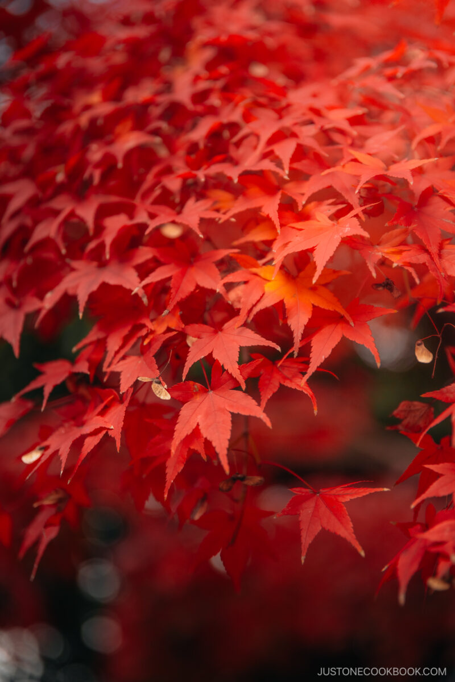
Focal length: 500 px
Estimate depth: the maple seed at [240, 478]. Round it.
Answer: Roughly 25 cm from the viewpoint.
